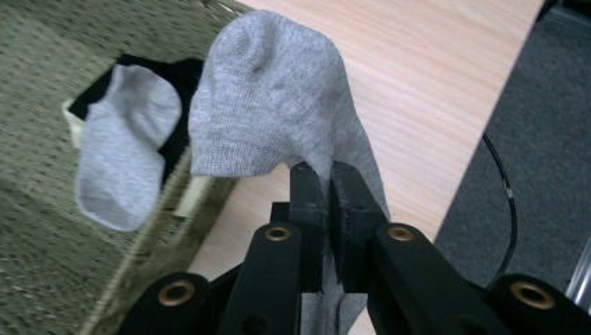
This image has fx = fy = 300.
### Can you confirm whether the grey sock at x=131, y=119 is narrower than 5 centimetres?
no

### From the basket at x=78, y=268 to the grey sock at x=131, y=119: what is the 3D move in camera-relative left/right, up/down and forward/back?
6.4 centimetres to the right; 14.2 centimetres up; 2.2 centimetres back

